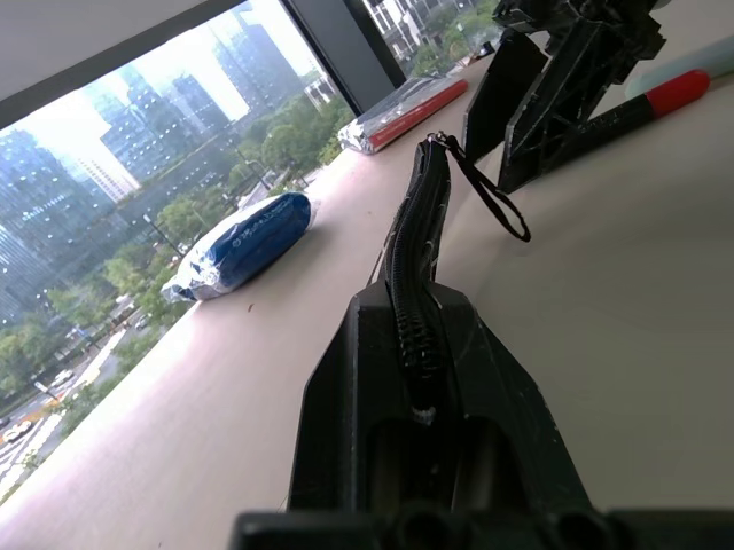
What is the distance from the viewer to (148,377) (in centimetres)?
45.2

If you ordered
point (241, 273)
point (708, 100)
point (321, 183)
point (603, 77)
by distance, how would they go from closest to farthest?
point (603, 77) → point (708, 100) → point (241, 273) → point (321, 183)

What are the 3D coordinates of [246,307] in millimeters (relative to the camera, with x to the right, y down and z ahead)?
(-115, 30, 441)

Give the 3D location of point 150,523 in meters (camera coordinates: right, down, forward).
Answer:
(-0.123, 0.142, 0.259)

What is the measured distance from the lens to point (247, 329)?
0.399 metres

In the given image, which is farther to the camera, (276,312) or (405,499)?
(276,312)

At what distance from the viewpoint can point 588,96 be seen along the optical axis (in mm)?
224

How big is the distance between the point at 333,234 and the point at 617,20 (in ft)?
0.993

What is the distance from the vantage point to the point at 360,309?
0.077 m

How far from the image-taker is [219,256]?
0.471 metres

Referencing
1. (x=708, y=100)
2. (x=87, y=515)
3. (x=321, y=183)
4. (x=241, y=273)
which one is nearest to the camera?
(x=708, y=100)

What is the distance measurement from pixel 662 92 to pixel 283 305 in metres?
0.309

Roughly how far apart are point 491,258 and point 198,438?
22.0 centimetres

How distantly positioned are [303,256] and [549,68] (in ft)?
0.976

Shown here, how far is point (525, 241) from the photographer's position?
253 millimetres

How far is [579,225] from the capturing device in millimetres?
238

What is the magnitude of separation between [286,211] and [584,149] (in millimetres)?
322

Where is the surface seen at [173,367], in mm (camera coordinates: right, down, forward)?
(-183, 87, 433)

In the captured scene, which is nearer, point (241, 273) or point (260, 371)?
point (260, 371)

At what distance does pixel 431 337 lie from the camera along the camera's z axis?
0.070m

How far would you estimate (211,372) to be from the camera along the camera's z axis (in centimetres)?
37.1

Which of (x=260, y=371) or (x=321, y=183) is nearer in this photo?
(x=260, y=371)

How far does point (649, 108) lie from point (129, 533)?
404 millimetres
